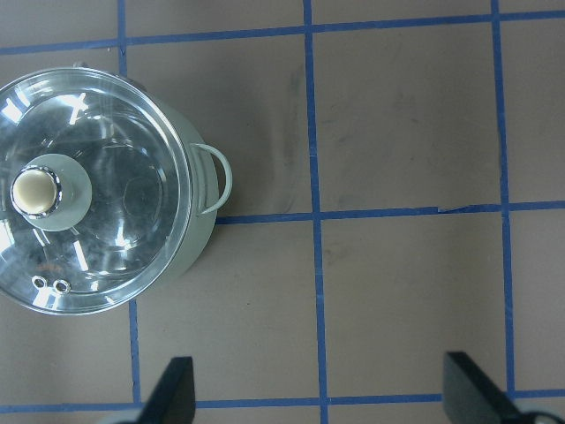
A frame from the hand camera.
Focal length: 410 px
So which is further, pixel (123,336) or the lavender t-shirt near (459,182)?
I can't spot any lavender t-shirt.

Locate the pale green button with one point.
I can't tell, because I don't see any pale green button.

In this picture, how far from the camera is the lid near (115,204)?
Looks like 43.6 centimeters.

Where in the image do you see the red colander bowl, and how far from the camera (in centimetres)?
I can't find the red colander bowl in this picture.

